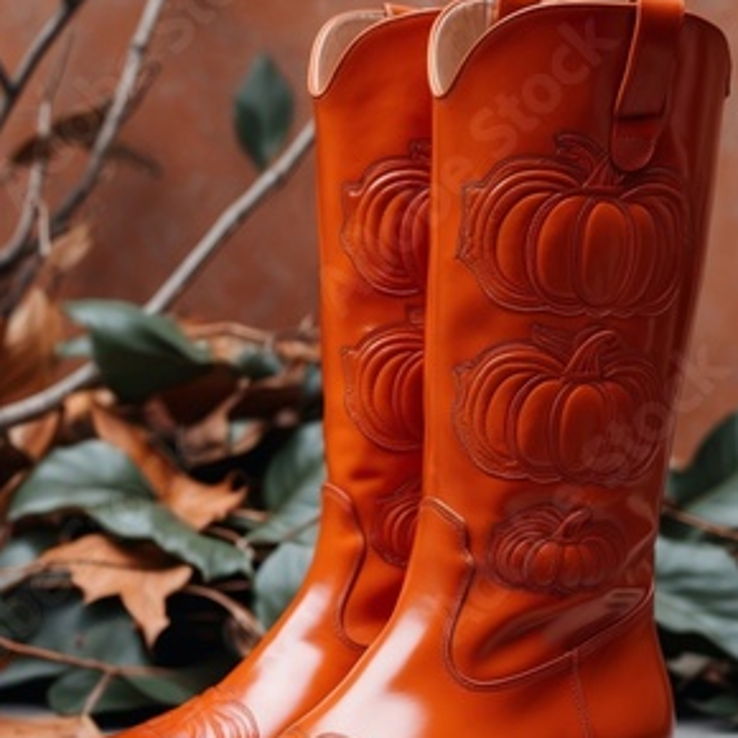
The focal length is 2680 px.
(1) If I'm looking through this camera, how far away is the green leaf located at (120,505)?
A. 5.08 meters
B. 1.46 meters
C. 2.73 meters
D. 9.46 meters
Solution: B.
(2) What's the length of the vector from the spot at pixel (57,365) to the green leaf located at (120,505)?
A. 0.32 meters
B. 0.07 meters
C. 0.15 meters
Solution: C.
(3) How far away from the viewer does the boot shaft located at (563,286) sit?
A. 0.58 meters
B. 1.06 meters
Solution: B.
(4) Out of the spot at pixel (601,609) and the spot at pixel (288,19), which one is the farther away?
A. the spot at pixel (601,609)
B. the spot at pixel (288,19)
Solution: B.
